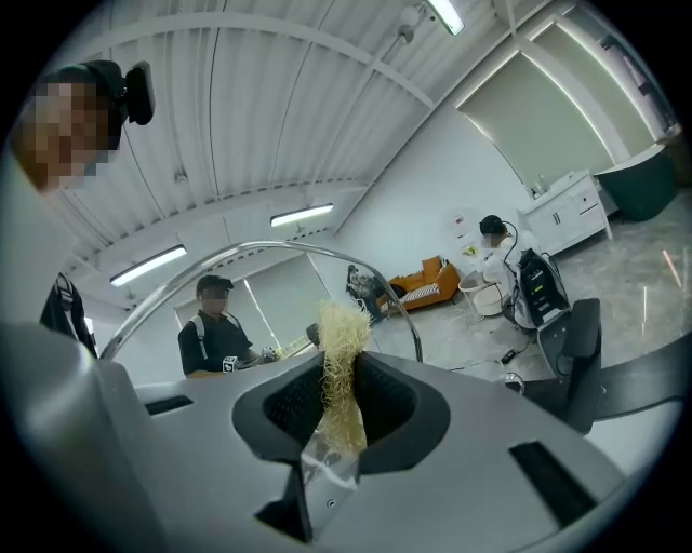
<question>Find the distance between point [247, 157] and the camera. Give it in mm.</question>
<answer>1427 mm</answer>
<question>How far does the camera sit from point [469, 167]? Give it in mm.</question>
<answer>1781 mm</answer>
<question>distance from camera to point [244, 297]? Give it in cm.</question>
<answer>341.1 cm</answer>
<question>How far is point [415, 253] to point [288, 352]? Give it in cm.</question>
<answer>352.1 cm</answer>
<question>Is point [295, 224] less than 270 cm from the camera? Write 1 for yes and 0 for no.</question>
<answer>0</answer>
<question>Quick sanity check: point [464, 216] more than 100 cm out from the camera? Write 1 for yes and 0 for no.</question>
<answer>1</answer>
